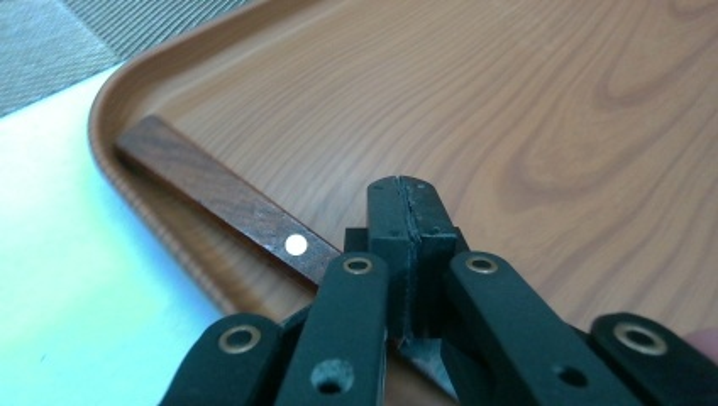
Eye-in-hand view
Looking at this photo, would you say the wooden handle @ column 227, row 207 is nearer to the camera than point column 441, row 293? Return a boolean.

False

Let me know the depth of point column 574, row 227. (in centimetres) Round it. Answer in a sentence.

The camera sees point column 574, row 227 at a depth of 13 centimetres.

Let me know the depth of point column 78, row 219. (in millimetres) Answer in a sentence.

In this image, the depth of point column 78, row 219 is roughly 108 millimetres.

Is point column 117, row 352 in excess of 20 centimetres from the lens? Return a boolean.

False

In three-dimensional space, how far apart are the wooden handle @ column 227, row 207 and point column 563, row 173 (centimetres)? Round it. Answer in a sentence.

The straight-line distance between the wooden handle @ column 227, row 207 and point column 563, row 173 is 12 centimetres.

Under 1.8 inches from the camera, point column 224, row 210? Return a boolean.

False

